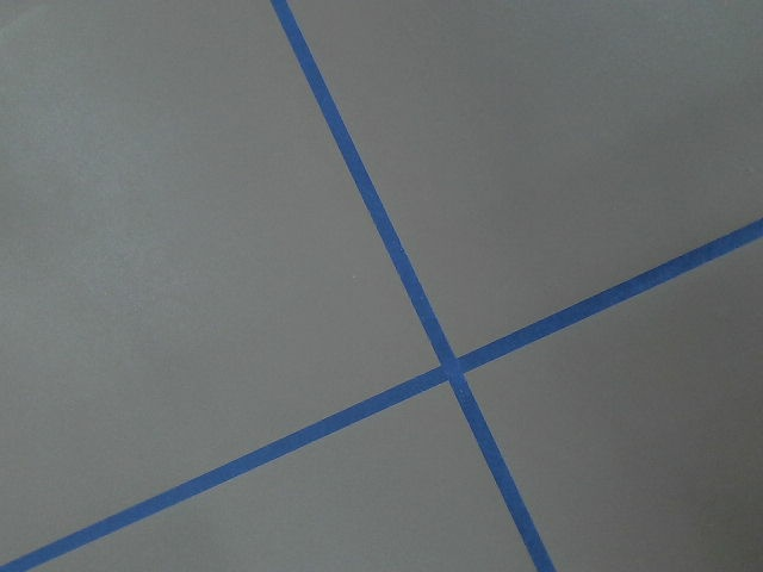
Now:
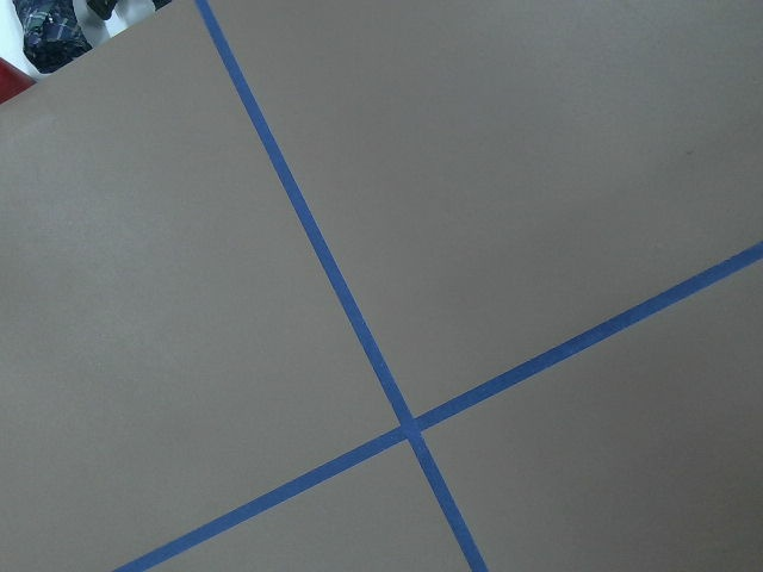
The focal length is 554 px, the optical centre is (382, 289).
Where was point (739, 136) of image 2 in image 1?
out of view
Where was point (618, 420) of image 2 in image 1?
[691, 366]
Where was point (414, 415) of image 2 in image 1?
[456, 354]
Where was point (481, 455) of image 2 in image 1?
[531, 401]
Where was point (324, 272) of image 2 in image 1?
[358, 190]
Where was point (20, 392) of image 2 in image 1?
[14, 317]
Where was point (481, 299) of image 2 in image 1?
[538, 226]
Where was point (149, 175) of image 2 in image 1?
[157, 75]
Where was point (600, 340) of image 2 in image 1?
[675, 275]
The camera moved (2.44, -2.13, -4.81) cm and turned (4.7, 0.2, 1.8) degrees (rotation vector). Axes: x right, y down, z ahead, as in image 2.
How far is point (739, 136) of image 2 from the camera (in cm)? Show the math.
Same point in image 1: out of view, so can't triangulate
Depth ≈ 37.9 cm
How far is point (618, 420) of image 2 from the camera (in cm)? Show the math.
Same point in image 1: (691, 366)
Lens distortion: small
Corrected for the turn = (691, 366) rotated by (-4.7, -0.2, -1.8) degrees = (696, 403)
Disparity in x = 696 − 618 = 78 px
Pixels from centre = 696 − 382 = 314 px
Depth = (focal length × move right − pixels from centre × move ahead) / disparity = (554 × 2.44 − 314 × (-4.81)) / 78 = (1351.76 − (-1510.34)) / 78 = 2862.1 / 78 = 36.7 cm
